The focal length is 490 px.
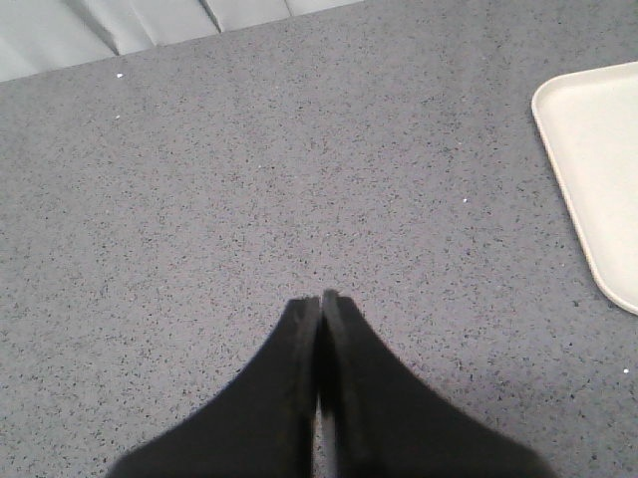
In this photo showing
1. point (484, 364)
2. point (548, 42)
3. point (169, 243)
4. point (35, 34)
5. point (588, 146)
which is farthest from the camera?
point (35, 34)

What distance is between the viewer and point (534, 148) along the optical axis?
0.40 m

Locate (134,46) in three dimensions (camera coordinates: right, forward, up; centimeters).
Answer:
(-23.5, 62.3, 21.6)

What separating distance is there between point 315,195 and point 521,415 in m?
0.23

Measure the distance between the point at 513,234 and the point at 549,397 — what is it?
116 millimetres

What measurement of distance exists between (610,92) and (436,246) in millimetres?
203

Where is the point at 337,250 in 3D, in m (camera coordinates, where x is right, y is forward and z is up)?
(0.014, 0.391, -0.027)

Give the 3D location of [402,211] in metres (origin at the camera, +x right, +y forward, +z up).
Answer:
(0.067, 0.397, 0.004)

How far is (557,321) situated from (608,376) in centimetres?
4.2

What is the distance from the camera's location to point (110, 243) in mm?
452

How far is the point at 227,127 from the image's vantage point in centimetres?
50.4

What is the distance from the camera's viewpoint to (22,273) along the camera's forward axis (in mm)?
457

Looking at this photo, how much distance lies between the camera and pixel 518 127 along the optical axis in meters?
0.42

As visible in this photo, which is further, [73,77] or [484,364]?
[73,77]

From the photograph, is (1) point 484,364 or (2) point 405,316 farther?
(2) point 405,316

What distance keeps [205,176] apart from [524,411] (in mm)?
331

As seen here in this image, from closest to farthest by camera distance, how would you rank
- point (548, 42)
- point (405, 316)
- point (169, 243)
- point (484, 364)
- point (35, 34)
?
1. point (484, 364)
2. point (405, 316)
3. point (169, 243)
4. point (548, 42)
5. point (35, 34)

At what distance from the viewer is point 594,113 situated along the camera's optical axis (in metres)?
0.40

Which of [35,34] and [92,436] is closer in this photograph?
[92,436]

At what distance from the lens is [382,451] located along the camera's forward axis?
0.06 meters

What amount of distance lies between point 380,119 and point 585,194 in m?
0.18

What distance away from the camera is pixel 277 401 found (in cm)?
7.4

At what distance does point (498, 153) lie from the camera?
1.331 feet
